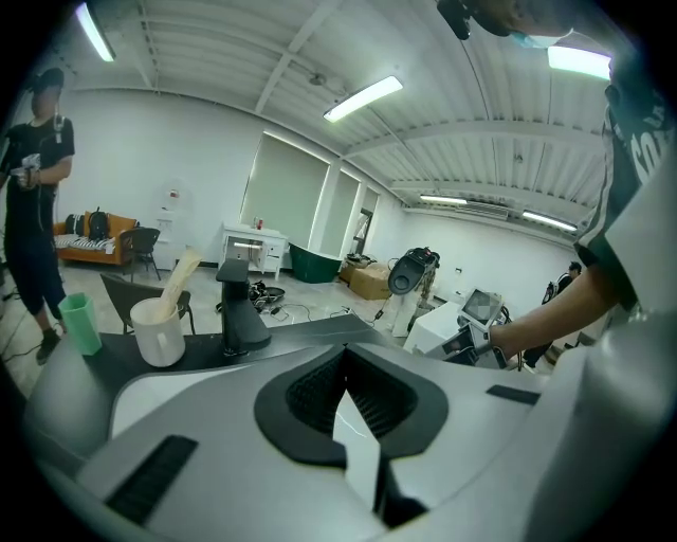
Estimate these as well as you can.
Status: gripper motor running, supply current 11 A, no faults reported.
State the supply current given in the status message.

The supply current is 11 A.

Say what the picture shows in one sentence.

The picture shows a fisheye view over a gripper in a white-walled room, with a cup and a mug on a dark surface and people standing nearby.

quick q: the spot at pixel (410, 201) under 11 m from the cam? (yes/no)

yes

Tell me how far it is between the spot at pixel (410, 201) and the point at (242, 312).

~5.84 m

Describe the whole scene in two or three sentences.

A wide fisheye view shows a bright white room with long ceiling lights, an orange sofa holding dark bags, a white desk and window blinds. In the foreground are grey and black gripper parts, with a green cup and a white mug on a dark surface to the left. A person in dark clothes stands at the left, and another person's arm reaches in from the right.

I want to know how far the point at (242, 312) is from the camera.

~0.22 m

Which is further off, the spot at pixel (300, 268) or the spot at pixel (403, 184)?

the spot at pixel (403, 184)

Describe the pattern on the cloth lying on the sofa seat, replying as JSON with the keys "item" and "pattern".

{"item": "cloth on the sofa seat", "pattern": "stripes"}

